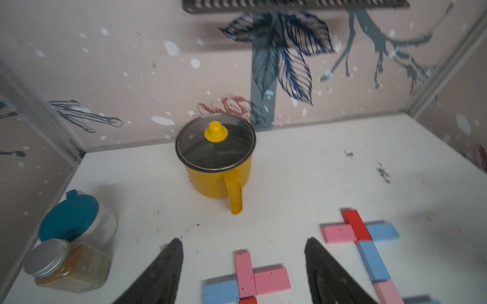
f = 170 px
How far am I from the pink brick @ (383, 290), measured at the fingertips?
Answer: 0.354 m
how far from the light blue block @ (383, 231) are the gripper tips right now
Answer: 0.403 m
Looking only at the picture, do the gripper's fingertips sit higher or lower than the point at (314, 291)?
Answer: Higher
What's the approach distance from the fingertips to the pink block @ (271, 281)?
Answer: 0.104 m
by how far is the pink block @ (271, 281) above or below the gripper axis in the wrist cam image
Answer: Down 0.237 m
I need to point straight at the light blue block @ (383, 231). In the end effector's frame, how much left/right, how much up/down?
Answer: Right 0.291 m, down 0.215 m
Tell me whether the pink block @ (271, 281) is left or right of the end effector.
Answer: Right
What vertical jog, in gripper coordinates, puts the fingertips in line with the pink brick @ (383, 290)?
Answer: Down 0.244 m
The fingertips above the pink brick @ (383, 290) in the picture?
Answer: Yes
